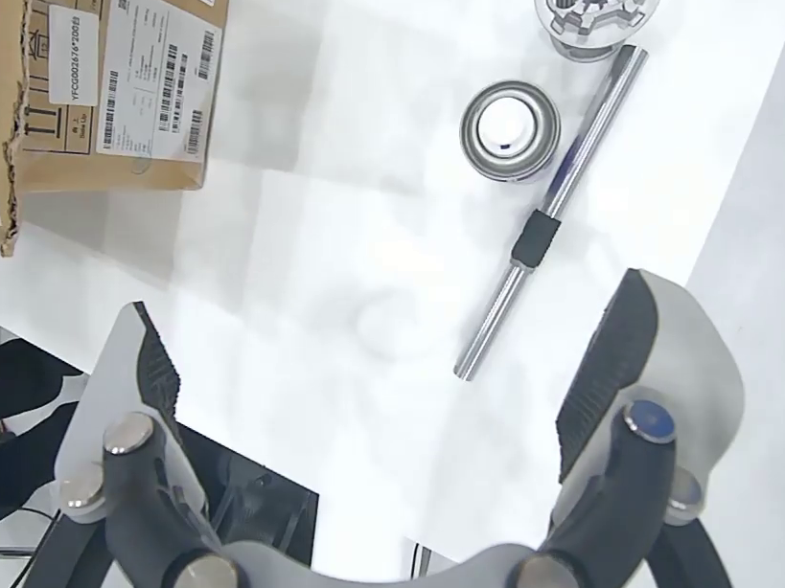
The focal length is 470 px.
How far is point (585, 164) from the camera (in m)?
0.269
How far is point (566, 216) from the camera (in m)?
0.293
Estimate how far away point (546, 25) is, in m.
0.227
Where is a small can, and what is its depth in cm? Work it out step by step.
Pixel: (509, 127)
Edges: (510, 80), (510, 181)
Apparent size = 181 - 80 = 101 px
True size: about 4.3 cm
Depth = focal length * true size / apparent size = 470 * 4.3 / 101 = 20.0 cm
